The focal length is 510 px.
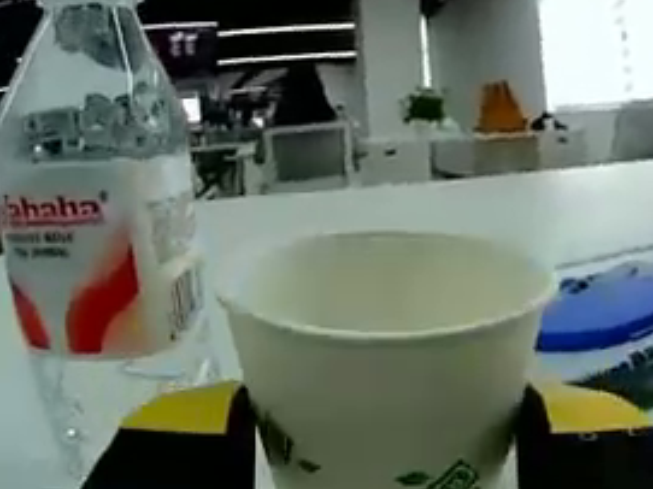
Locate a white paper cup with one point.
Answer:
(384,336)

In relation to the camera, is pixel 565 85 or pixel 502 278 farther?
pixel 565 85

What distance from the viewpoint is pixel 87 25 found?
4.65 inches

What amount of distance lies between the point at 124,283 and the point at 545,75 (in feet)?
15.570

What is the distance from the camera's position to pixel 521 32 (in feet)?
14.494

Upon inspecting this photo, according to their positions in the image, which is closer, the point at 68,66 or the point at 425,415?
the point at 425,415

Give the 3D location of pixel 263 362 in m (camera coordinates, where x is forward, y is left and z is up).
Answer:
(0.092, 0.012, -0.022)

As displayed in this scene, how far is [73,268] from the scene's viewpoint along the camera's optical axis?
0.115m

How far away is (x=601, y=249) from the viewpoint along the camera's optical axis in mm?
394

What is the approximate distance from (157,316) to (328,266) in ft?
0.152

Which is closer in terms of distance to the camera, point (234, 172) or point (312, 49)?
point (234, 172)

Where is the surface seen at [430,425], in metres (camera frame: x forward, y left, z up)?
(0.085, -0.017, -0.032)

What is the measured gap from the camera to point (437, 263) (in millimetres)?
127

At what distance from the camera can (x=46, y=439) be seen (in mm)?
193

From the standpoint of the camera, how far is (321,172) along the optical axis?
263.5 centimetres

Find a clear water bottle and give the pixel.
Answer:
(99, 193)

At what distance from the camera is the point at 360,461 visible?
8.9 cm

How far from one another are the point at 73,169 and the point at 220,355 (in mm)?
191

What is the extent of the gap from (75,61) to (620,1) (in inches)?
154.07
